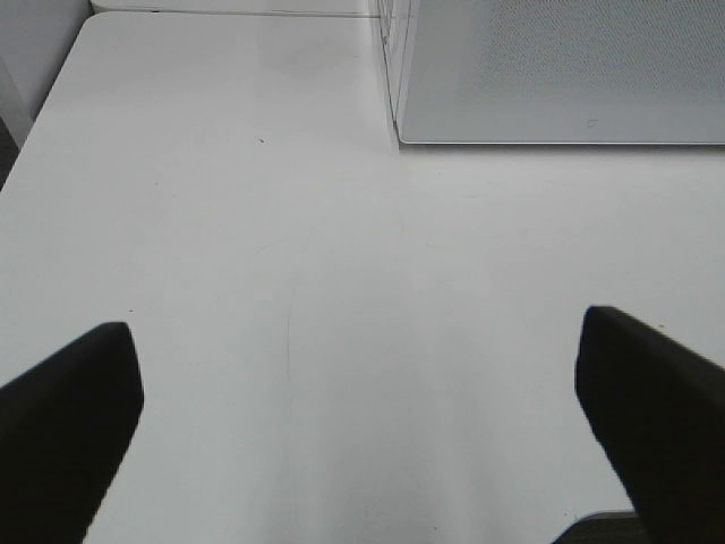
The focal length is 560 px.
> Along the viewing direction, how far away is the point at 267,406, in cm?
Depth: 37.8 centimeters.
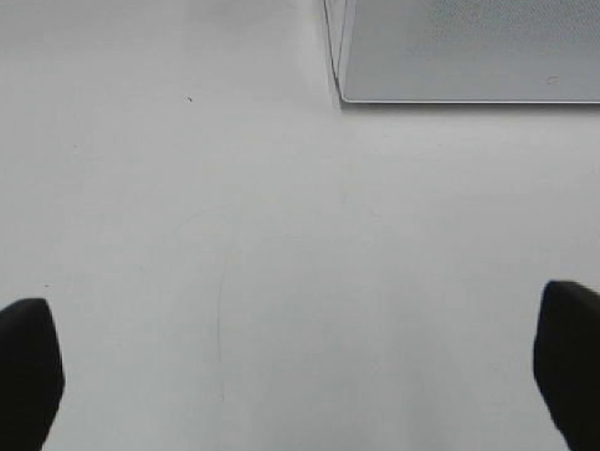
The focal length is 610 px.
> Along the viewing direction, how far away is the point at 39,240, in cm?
Depth: 44.2 centimeters.
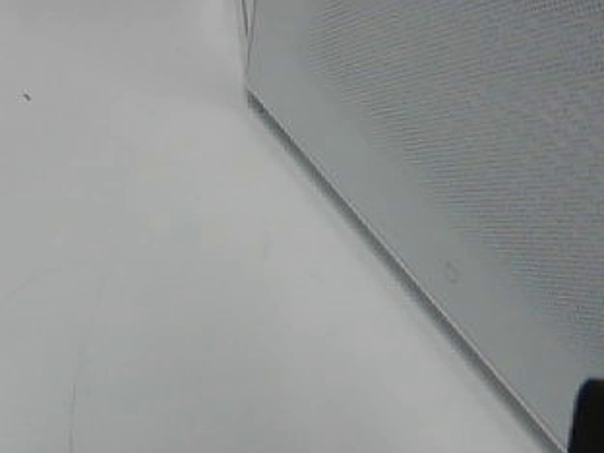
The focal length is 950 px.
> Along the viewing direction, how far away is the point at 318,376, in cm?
Depth: 43.1 centimeters.
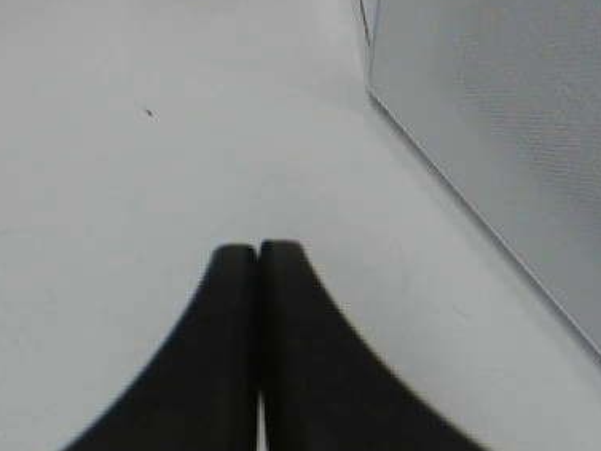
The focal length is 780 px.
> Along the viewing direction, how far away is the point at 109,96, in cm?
Depth: 44.3 centimeters.
